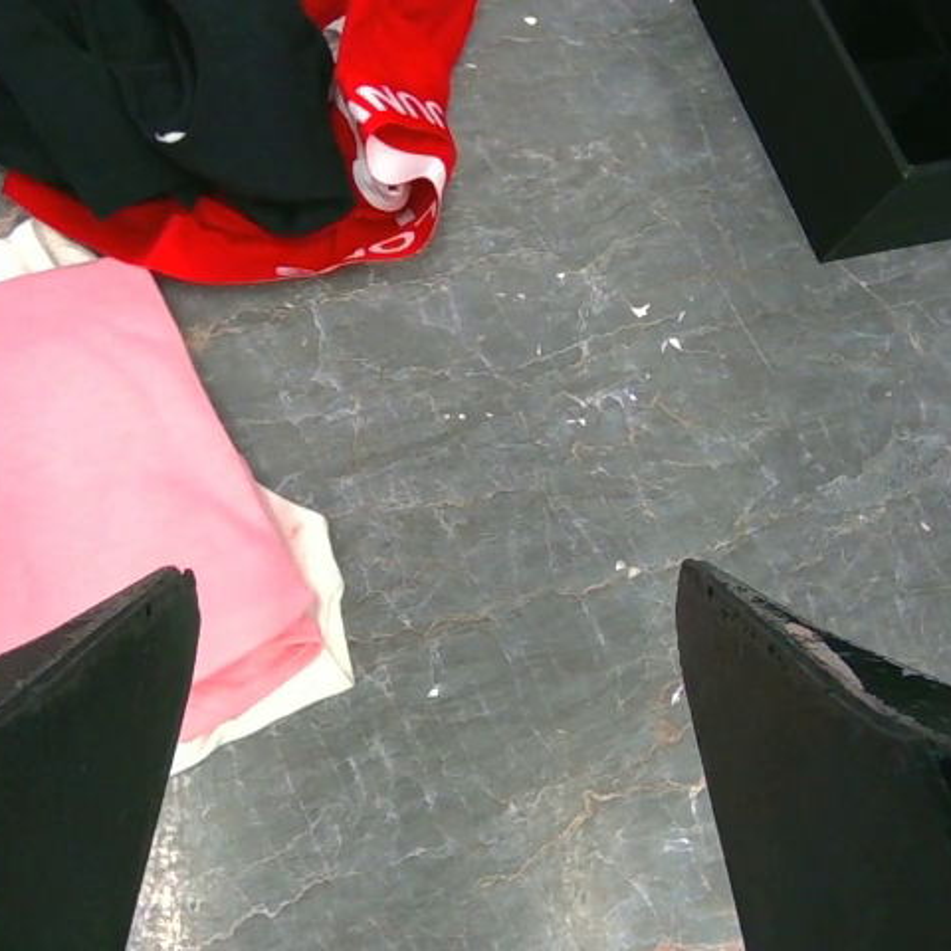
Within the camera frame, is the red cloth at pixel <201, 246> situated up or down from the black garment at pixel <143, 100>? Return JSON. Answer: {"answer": "down"}
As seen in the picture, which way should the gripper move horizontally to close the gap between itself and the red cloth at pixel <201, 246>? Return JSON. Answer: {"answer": "left"}
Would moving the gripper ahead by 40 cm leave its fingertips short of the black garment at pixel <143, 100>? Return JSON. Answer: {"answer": false}
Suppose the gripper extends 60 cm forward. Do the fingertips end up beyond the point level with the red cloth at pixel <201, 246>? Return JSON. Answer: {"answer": true}
